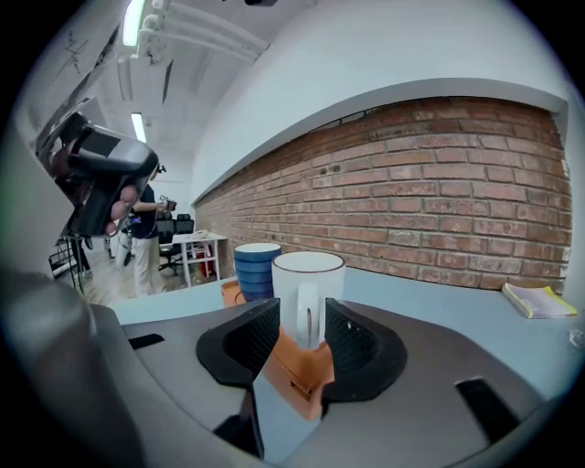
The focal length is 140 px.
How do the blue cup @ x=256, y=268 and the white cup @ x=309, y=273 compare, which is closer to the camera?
The white cup.
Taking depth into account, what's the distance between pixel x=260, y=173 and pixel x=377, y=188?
82.9 cm.
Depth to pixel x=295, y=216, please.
76.3 cm.
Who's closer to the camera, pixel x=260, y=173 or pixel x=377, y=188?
Pixel x=377, y=188.
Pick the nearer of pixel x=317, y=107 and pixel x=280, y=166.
Pixel x=317, y=107.
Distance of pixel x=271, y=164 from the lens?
89.7 cm.
